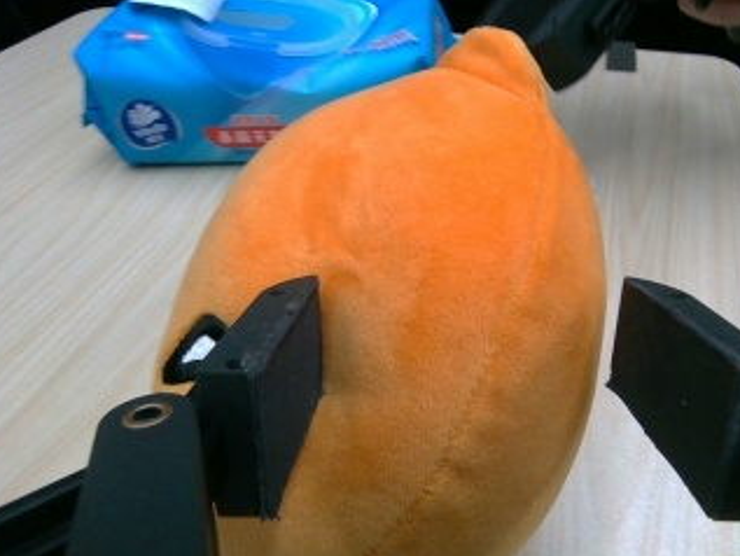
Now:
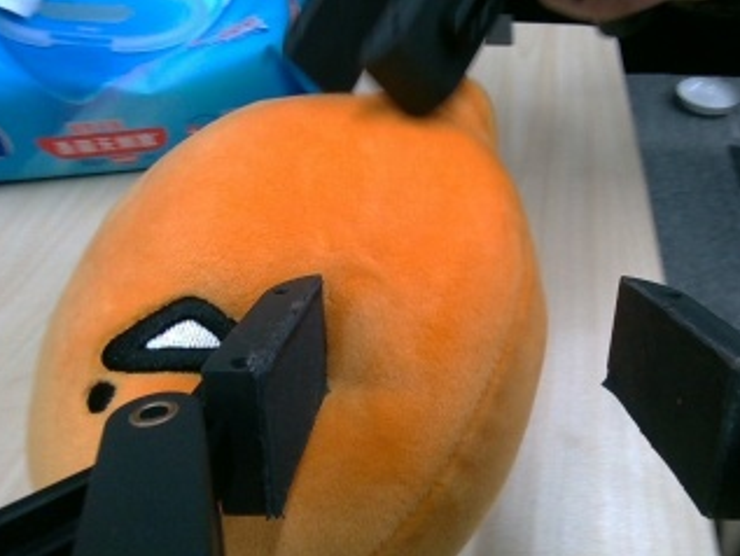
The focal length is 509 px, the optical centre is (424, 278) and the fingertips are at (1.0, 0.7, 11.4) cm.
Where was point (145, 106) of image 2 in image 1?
[302, 104]
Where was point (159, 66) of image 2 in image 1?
[318, 70]
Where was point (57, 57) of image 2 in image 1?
[232, 57]
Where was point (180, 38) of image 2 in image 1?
[335, 46]
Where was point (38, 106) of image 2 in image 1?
[212, 99]
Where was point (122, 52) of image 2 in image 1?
[286, 56]
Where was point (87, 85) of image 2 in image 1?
[255, 83]
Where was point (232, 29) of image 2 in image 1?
[382, 40]
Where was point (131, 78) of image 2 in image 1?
[294, 78]
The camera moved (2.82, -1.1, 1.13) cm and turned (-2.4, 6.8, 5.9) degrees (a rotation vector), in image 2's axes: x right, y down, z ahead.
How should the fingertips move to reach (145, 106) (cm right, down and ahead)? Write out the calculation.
In image 1: (302, 104)
Lens distortion: small
With the camera's turn undone = (302, 104) rotated by (2.4, -6.8, -5.9) degrees = (214, 90)
Parallax in x = 214 − 145 = 69 px
Pixels from centre = 214 − 424 = -210 px
Depth = (focal length × move right − pixels from centre × move ahead) ÷ parallax = (509 × 2.82 − (-210) × 1.13) ÷ 69 = (1435.38 − (-237.3)) ÷ 69 = 1672.68 ÷ 69 = 24.2 cm
Right of the camera ≈ -13.4 cm
Down from the camera ≈ -8.3 cm
Offset = (right, down, depth) − fingertips = (-13.4, -8.3, 24.2) − (1.0, 0.7, 11.4) = (-14.4, -9.0, 12.8) cm
Would the fingertips close on that exact spot? no
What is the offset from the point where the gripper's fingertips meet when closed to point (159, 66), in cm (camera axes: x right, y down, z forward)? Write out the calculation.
In image 1: (318, 70)
Lens distortion: small
With the camera's turn undone = (318, 70) rotated by (2.4, -6.8, -5.9) degrees = (227, 53)
Parallax in x = 227 − 159 = 68 px
Pixels from centre = 227 − 424 = -197 px
Depth = (focal length × move right − pixels from centre × move ahead) ÷ parallax = (509 × 2.82 − (-197) × 1.13) ÷ 68 = (1435.38 − (-222.61)) ÷ 68 = 1657.99 ÷ 68 = 24.4 cm
Right of the camera ≈ -12.8 cm
Down from the camera ≈ -10.3 cm
Offset = (right, down, depth) − fingertips = (-12.8, -10.3, 24.4) − (1.0, 0.7, 11.4) = (-13.8, -11.0, 13.0) cm
Would the fingertips close on that exact spot? no
